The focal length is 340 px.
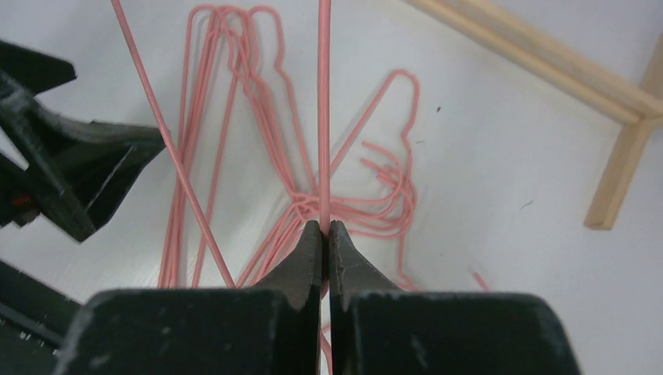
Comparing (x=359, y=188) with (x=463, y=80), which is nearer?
(x=359, y=188)

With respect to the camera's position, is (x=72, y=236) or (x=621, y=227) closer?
(x=72, y=236)

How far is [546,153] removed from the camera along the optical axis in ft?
1.241

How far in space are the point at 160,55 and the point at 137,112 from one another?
0.213 ft

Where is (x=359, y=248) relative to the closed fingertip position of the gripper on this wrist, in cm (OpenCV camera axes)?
(3.2, 4.4, 19.6)

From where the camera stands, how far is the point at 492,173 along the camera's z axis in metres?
0.369

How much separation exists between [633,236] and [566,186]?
0.095m

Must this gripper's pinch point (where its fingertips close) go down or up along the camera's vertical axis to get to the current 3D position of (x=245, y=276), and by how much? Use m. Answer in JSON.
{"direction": "down", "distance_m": 0.068}

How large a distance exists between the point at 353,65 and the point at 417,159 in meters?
0.125

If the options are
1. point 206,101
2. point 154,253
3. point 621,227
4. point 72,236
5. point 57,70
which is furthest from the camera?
point 621,227

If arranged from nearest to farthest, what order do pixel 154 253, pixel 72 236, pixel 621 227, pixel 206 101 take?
pixel 72 236, pixel 154 253, pixel 206 101, pixel 621 227

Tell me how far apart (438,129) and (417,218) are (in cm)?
10.1

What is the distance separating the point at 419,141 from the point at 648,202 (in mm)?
278

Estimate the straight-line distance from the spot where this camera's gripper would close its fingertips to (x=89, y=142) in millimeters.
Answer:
117

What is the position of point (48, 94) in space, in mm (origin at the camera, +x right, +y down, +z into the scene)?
(-279, -94, 332)

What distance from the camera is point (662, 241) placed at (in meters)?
0.380

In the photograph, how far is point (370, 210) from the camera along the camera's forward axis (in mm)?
351

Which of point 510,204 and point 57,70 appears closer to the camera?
point 57,70

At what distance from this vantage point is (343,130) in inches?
14.09

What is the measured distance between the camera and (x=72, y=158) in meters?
0.156

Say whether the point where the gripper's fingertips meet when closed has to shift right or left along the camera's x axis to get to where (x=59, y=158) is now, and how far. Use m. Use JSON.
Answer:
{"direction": "left", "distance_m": 0.118}

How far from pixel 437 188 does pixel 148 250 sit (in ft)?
0.977

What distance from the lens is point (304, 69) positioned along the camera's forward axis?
36.1 centimetres

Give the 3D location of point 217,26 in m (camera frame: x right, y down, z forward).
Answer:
(-0.118, -0.172, 0.355)

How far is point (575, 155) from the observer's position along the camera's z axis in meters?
0.382

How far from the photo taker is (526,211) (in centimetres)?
36.8

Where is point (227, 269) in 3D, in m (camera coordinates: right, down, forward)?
(-0.100, 0.079, 0.330)
